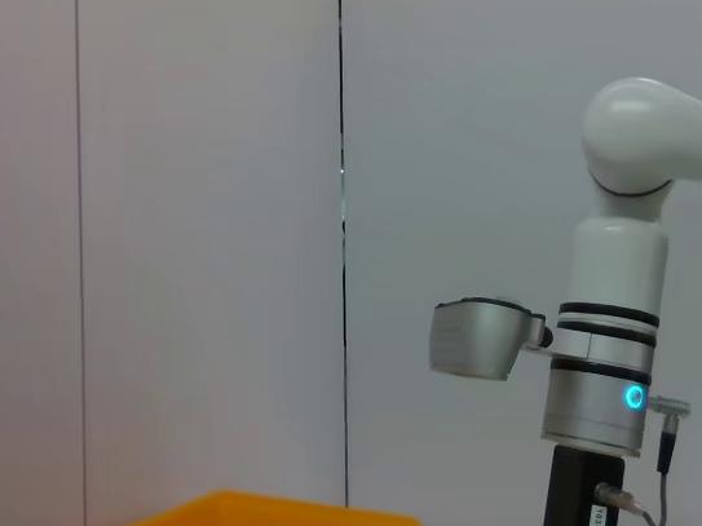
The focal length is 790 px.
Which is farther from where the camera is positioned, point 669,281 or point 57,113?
point 669,281

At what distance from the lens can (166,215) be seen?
0.67m

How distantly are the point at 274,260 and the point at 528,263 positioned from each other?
27.8 centimetres

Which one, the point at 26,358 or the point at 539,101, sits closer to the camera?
the point at 26,358

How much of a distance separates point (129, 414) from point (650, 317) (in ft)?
1.32

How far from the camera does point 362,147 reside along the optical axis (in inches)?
37.10

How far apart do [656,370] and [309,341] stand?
369 millimetres

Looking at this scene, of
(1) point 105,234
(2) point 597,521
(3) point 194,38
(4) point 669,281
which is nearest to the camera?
(2) point 597,521

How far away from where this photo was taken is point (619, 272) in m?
0.53

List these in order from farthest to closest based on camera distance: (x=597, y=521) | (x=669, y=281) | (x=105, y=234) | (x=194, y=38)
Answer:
1. (x=669, y=281)
2. (x=194, y=38)
3. (x=105, y=234)
4. (x=597, y=521)

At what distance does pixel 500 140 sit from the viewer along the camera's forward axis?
0.88 m

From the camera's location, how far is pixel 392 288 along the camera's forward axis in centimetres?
92.8

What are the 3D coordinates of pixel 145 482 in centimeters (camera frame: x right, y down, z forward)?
(-16.9, 18.1, 65.1)

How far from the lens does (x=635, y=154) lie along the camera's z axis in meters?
0.50

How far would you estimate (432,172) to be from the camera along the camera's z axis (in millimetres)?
909

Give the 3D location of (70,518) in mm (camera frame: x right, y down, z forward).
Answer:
(-205, 188, 582)

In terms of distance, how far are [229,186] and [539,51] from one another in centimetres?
37.3

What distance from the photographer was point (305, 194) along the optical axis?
2.883 ft

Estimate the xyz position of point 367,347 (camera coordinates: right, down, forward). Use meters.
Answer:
(0.020, 0.101, 0.941)

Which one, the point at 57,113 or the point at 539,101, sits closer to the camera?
the point at 57,113

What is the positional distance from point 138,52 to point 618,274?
0.41 meters

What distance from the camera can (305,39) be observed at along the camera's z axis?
0.89 meters

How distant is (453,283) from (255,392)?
26.2cm
